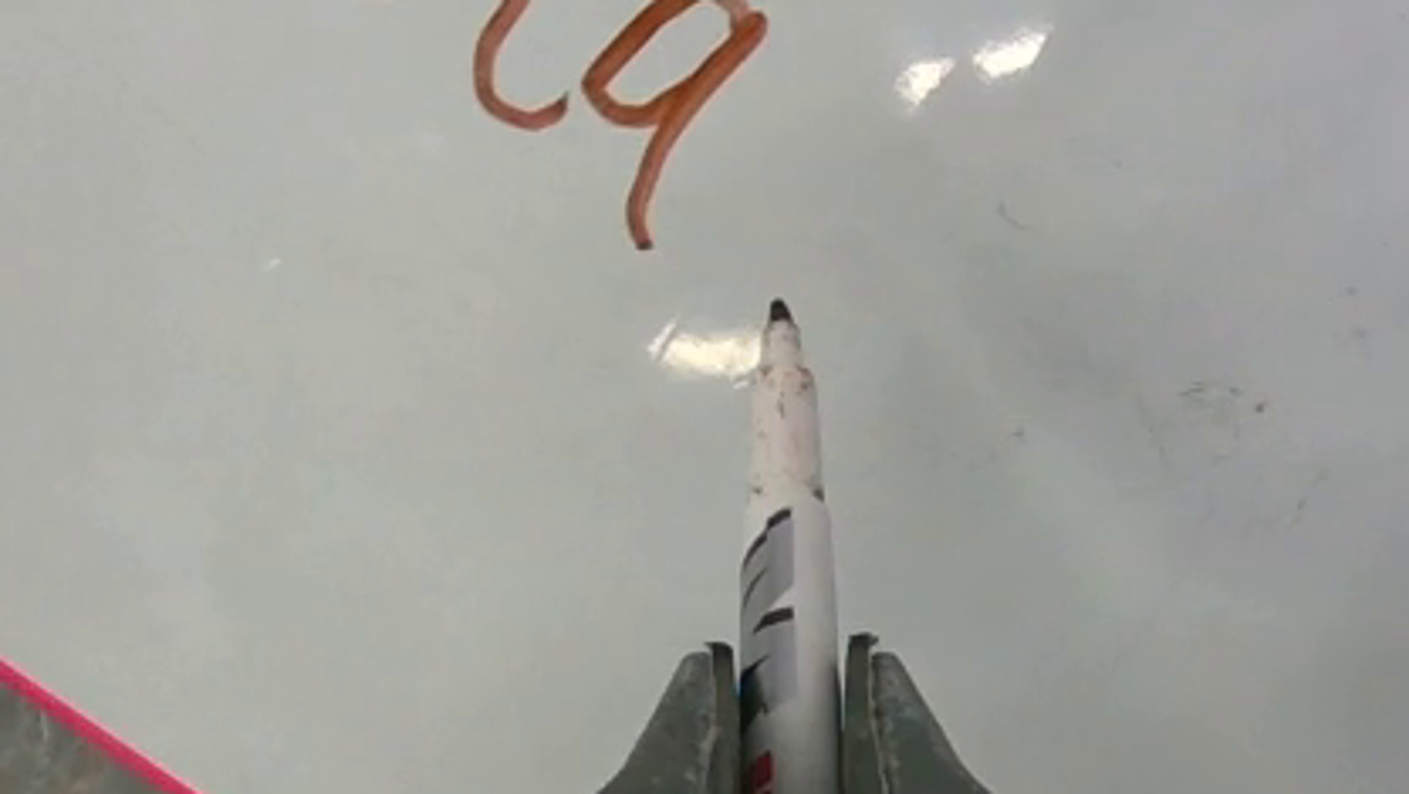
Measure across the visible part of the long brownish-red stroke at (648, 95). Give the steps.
True size ~ 1.6 cm
Endpoints: (590, 64), (691, 119)
Size in the image = sqrt((691 - 590)**2 + (119 - 64)**2) = 115 px
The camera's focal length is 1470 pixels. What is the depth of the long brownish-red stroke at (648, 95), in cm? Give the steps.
Depth = focal length * true size / size in the image = 1470 * 1.6 / 115 = 20.5 cm
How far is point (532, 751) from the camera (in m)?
0.290
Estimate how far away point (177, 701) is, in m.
0.317
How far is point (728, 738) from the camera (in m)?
0.113
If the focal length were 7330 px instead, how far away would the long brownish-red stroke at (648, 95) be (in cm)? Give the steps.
Depth = focal length * true size / size in the image = 7330 * 1.6 / 115 = 102.0 cm
